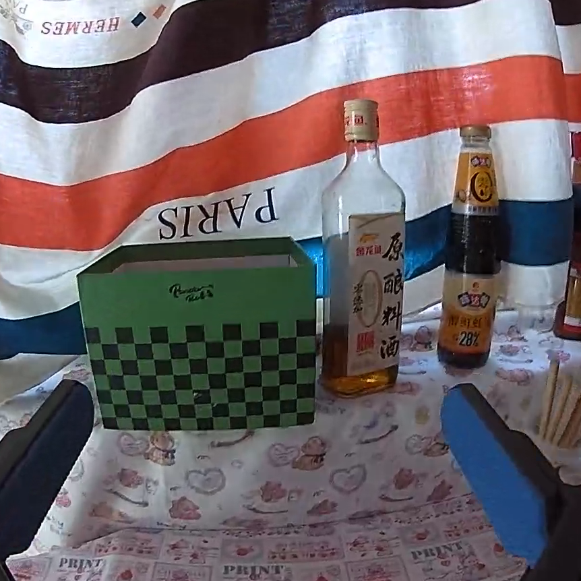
Q: If this image were shown on a transparent display and viewed from its back, is the dark sauce bottle at (472, 253) to the right or left of the cooking wine bottle at (364, 259)?
A: Left
Q: Would light from a torch held at the cooking wine bottle at (364, 259) have to travel left or right across the picture to reach the dark sauce bottle at (472, 253)?
A: Right
